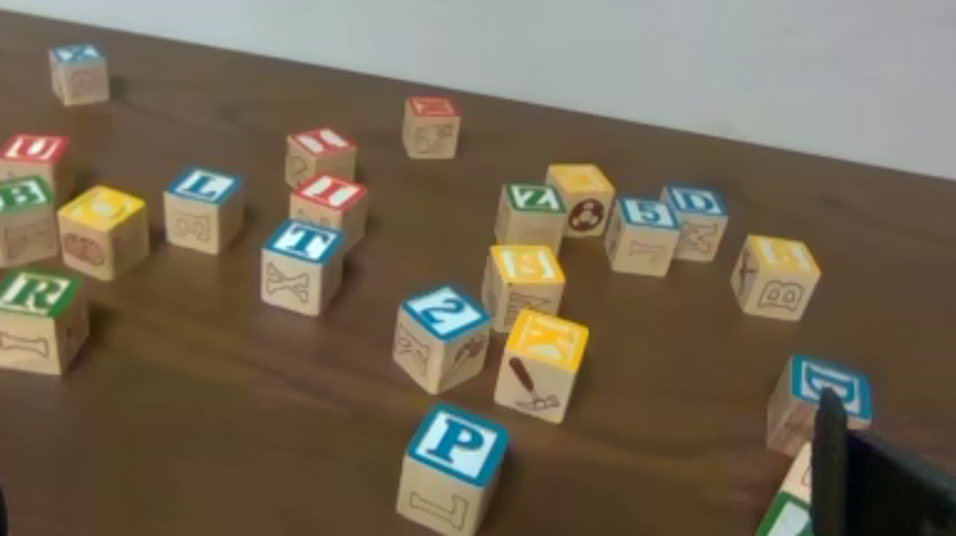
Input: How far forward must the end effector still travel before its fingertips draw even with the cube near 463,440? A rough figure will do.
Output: 15 centimeters
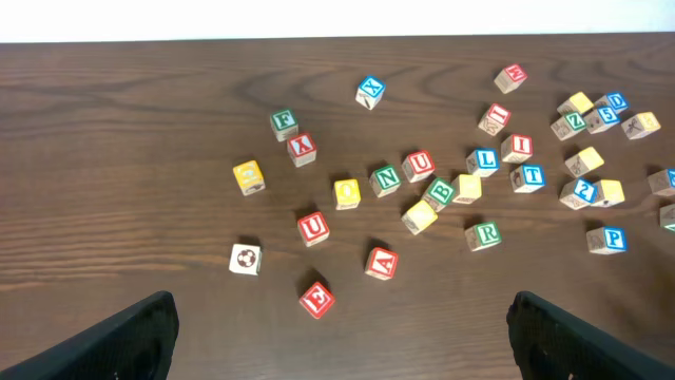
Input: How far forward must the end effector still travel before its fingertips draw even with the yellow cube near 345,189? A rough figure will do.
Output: 32 centimeters
